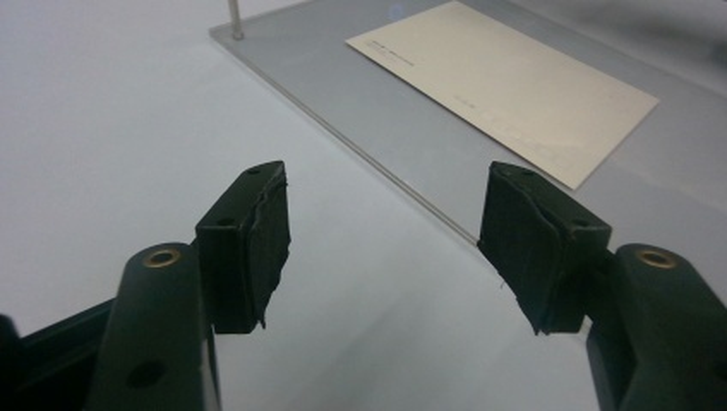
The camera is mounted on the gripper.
Q1. Does the camera see the spot at pixel (292, 300) at a greater distance than the spot at pixel (150, 281)?
A1. yes

Q2. For this image, determine the depth of the spot at pixel (24, 295). Give it in m.
A2. I'd estimate 0.137 metres.

Q3. For this image, determine the depth of the spot at pixel (582, 350). Give it in m.
A3. Somewhere near 0.142 metres.

Q4. Estimate the real-world distance between the spot at pixel (326, 326) and the spot at pixel (292, 300). Give it in m.
A4. That's roughly 0.017 metres.

Q5. Looking at this photo, what's the depth of the spot at pixel (669, 297)? Give it in m.
A5. The spot at pixel (669, 297) sits about 0.062 metres away.

Q6. Judge whether the spot at pixel (326, 326) lies more than 0.06 metres away from the camera.
A6. yes

Q7. the depth at the spot at pixel (62, 303)? Give it in m.
A7. About 0.136 metres.

Q8. What distance is there between the spot at pixel (150, 281) and the spot at pixel (62, 303)? Give it in m.
A8. roughly 0.104 metres

